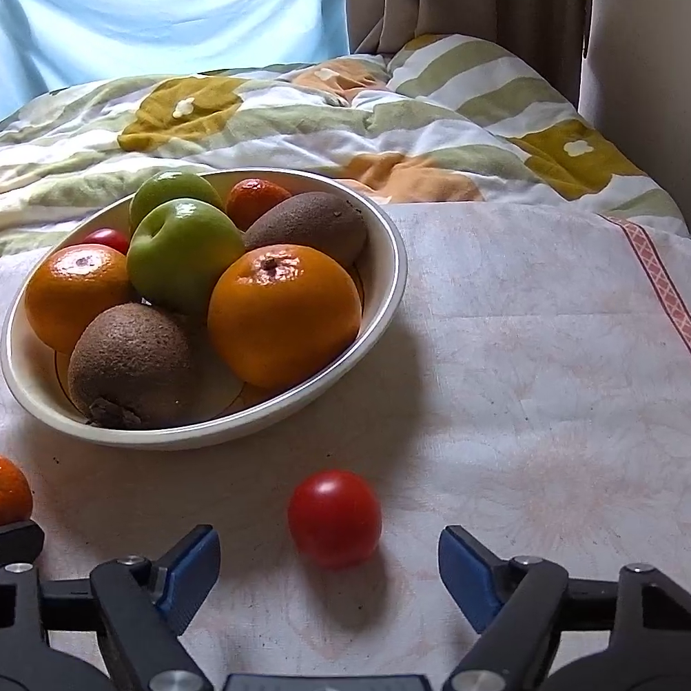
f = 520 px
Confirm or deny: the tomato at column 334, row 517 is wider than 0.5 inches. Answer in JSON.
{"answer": true}

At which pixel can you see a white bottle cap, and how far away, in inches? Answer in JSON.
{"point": null, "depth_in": null}

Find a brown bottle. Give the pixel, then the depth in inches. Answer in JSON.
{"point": null, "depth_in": null}

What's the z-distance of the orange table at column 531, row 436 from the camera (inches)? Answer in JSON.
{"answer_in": null}

